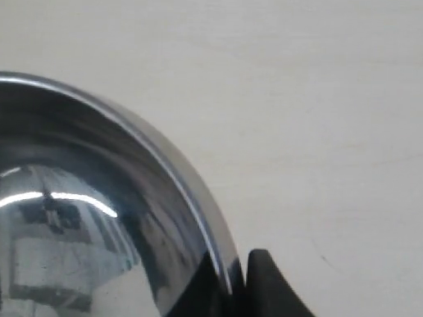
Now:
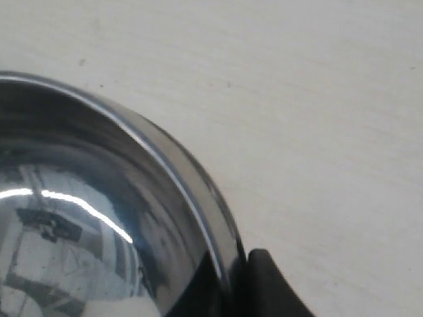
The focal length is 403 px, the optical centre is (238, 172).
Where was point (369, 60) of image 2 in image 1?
hidden
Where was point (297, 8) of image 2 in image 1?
hidden
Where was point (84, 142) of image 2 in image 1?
moved
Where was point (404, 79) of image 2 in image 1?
hidden
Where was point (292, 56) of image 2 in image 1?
hidden
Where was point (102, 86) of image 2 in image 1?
out of view
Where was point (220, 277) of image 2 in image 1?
on the gripper
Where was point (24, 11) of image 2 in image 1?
out of view
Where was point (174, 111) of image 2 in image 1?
out of view
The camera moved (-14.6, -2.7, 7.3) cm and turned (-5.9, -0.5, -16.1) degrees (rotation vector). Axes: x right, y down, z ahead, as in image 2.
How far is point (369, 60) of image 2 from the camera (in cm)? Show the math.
Same point in image 1: hidden, so can't triangulate
Depth by eye ≈ 17.8 cm
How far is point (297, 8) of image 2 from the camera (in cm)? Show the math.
Same point in image 1: hidden, so can't triangulate
Depth by eye ≈ 18.6 cm
